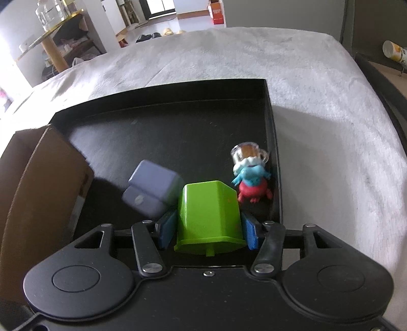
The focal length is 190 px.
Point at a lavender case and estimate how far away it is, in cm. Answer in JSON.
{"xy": [151, 188], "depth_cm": 15.8}
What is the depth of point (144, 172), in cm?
16.7
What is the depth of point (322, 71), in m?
0.271
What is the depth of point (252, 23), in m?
1.106
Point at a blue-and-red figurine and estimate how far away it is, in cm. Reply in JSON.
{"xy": [250, 176], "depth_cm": 17.1}
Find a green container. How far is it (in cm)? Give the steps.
Location: (208, 214)
Edge pixels: (178, 223), (240, 215)
Size in the image = sqrt((240 - 178)**2 + (223 - 215)**2) = 63 px
Actual size ~ 4.2 cm
Distance = focal length * actual size / size in the image = 190 * 4.2 / 63 = 12.7 cm
